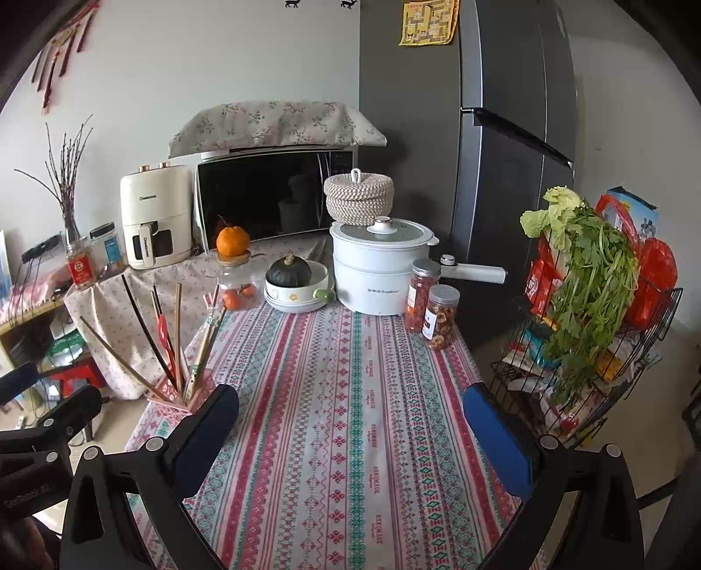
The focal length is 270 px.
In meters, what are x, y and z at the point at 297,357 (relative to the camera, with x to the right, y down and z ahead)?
(-0.103, 0.092, 0.498)

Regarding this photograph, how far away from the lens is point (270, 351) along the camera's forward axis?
1.663 ft

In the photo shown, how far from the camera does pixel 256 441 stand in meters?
0.339

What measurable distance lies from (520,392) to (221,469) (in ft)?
1.981

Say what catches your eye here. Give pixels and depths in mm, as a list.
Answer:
- holder [175, 395]: 322 mm

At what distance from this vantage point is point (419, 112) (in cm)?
64.4

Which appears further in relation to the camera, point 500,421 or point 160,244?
point 160,244

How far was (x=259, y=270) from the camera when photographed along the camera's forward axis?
65.2 centimetres

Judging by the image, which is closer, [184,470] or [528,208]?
[184,470]

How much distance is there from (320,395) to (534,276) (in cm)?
46.5

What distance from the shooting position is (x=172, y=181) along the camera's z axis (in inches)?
22.31

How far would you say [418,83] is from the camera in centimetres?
59.3

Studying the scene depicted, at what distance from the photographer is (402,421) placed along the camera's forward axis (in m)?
0.379

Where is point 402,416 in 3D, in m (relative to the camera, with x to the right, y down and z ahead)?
(0.076, 0.165, 0.386)

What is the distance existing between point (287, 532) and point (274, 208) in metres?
0.729

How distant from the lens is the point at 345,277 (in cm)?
58.9

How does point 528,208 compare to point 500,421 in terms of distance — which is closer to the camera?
point 500,421

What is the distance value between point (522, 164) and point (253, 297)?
0.895 meters
